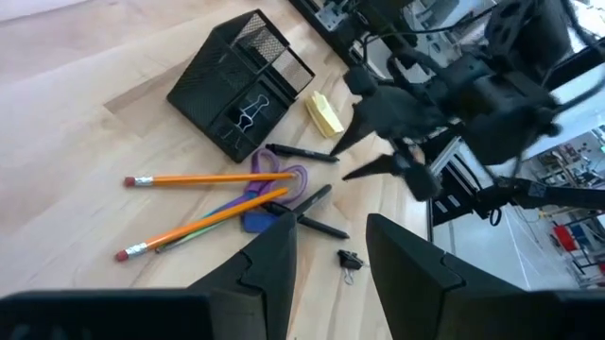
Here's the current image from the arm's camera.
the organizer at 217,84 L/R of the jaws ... Left.
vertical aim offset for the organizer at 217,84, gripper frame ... Up 3.4 centimetres.
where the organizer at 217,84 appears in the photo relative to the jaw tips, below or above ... Above.
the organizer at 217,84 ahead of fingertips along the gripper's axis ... 22.9 centimetres.
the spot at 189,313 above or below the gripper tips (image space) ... Below.
